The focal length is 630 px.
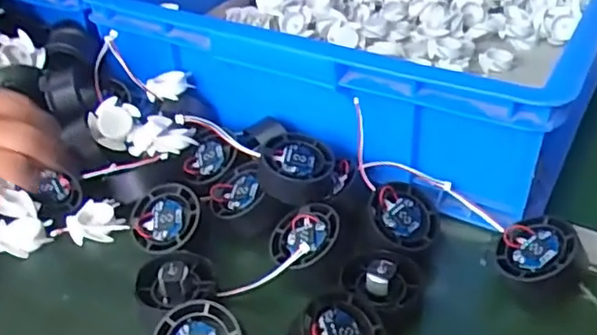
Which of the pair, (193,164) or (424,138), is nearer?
(424,138)

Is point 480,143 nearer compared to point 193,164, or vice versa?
point 480,143

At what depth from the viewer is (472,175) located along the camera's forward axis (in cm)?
45.4

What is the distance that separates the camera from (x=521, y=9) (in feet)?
2.320

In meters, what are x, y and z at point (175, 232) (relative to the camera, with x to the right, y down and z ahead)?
(-0.087, 0.046, 0.446)

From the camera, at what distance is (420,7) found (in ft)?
2.370

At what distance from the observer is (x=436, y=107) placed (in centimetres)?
43.4

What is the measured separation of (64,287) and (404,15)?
47.4 centimetres

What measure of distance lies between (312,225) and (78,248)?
0.592 ft

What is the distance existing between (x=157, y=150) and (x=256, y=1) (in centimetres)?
28.9

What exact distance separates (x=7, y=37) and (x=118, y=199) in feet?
0.614

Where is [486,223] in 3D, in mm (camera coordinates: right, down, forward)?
(136, 40, 456)

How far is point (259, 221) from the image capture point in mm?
466

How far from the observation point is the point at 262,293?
435 millimetres

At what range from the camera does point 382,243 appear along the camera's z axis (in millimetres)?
425

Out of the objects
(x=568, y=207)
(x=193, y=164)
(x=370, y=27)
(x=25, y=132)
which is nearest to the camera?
(x=25, y=132)

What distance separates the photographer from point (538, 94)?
391 mm

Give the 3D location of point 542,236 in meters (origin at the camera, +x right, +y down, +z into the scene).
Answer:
(0.160, 0.045, 0.411)

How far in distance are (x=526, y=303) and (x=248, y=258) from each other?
0.666ft

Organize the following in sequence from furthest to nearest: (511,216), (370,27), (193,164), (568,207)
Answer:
(568,207), (370,27), (193,164), (511,216)

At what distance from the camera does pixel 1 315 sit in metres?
0.437

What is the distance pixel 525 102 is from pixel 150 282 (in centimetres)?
26.9
